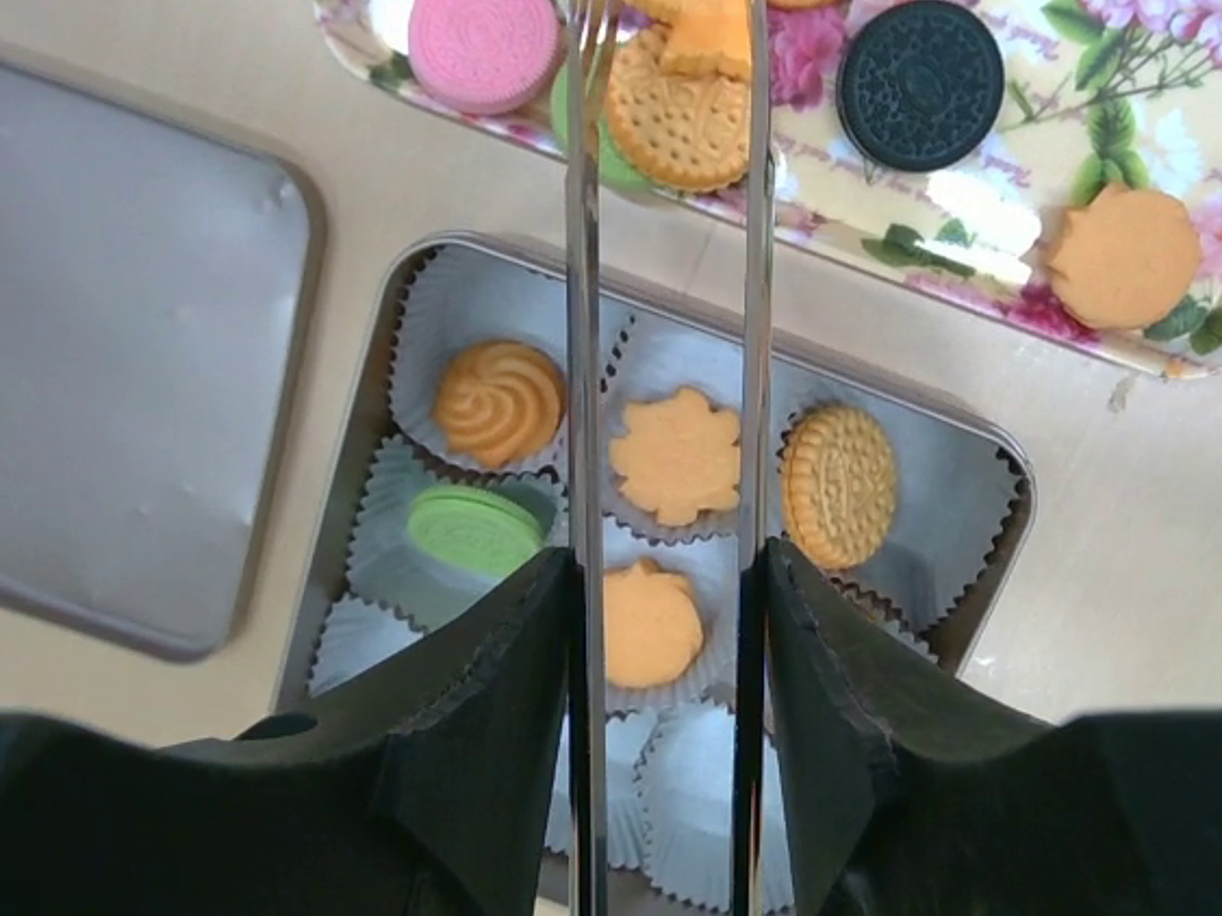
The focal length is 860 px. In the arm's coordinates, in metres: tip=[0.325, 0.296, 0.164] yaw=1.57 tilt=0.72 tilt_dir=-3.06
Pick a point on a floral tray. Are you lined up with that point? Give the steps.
Floral tray: pixel (1203, 66)
Spot straight below the gripper: (709, 455)
Gap right in the picture ≈ 0.143 m
Gap up in the picture ≈ 0.113 m
Picture right, in the arm's axes = (cos(yaw), sin(yaw)) = (cos(1.57), sin(1.57)) = (0.001, 1.000)
Picture up, in the arm's axes = (-sin(yaw), cos(yaw)) = (-1.000, 0.001)
Move = gap right × picture right + gap up × picture up = 0.143 × (0.001, 1.000) + 0.113 × (-1.000, 0.001) = (-0.113, 0.143) m
Goal = tip + move = (0.325, 0.296) + (-0.113, 0.143) = (0.212, 0.439) m
Length of the move = √((-0.113)² + 0.143²) = 0.182 m
Lined up (within 0.02 m)? 0.182 ≥ 0.02, so no
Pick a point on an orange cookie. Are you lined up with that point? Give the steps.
Orange cookie: pixel (678, 467)
Spot straight below the gripper: (709, 455)
Gap right in the picture ≈ -0.009 m
Gap up in the picture ≈ -0.004 m
Picture right, in the arm's axes = (cos(yaw), sin(yaw)) = (cos(1.57), sin(1.57)) = (0.001, 1.000)
Picture up, in the arm's axes = (-sin(yaw), cos(yaw)) = (-1.000, 0.001)
Move = gap right × picture right + gap up × picture up = -0.009 × (0.001, 1.000) + (-0.004) × (-1.000, 0.001) = (0.004, -0.009) m
Goal = tip + move = (0.325, 0.296) + (0.004, -0.009) = (0.329, 0.287) m
Length of the move = √(0.004² + (-0.009)²) = 0.010 m
Lined up (within 0.02 m)? 0.010 < 0.02, so yes
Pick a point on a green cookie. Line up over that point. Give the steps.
Green cookie: pixel (469, 528)
Spot straight below the gripper: (709, 455)
Gap right in the picture ≈ -0.074 m
Gap up in the picture ≈ -0.022 m
Picture right, in the arm's axes = (cos(yaw), sin(yaw)) = (cos(1.57), sin(1.57)) = (0.001, 1.000)
Picture up, in the arm's axes = (-sin(yaw), cos(yaw)) = (-1.000, 0.001)
Move = gap right × picture right + gap up × picture up = -0.074 × (0.001, 1.000) + (-0.022) × (-1.000, 0.001) = (0.022, -0.074) m
Goal = tip + move = (0.325, 0.296) + (0.022, -0.074) = (0.347, 0.222) m
Length of the move = √(0.022² + (-0.074)²) = 0.077 m
Lined up already (within 0.02 m)? 0.077 ≥ 0.02, so no
